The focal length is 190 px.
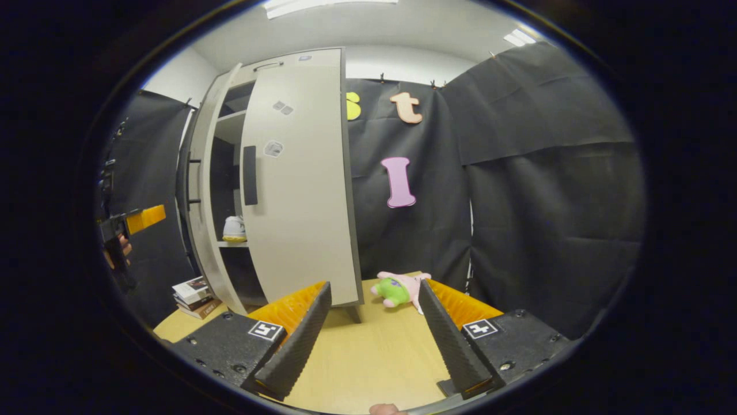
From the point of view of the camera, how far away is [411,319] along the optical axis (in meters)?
0.498

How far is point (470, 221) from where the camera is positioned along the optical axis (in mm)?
1041

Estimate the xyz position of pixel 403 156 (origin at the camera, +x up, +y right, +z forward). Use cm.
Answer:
(35.3, 19.1, 98.0)

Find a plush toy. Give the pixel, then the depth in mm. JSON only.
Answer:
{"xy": [399, 288], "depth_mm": 676}

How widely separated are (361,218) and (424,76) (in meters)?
1.288

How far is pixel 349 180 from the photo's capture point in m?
0.437

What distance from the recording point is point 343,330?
0.446 m

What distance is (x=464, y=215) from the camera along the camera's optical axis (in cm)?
103.3

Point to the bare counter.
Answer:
(369, 357)

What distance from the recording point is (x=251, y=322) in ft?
0.214

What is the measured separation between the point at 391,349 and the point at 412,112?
1.289 m

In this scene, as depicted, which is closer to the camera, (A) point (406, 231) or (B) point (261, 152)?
(B) point (261, 152)

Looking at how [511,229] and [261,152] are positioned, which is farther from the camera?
[511,229]

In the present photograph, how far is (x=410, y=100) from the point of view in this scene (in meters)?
0.971

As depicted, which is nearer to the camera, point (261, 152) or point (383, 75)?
point (261, 152)

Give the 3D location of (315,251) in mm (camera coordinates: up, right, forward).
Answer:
(-106, -130, 418)

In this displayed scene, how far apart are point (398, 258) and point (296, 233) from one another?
753 millimetres

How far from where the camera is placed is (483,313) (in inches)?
3.16

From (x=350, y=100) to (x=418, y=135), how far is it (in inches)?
18.88
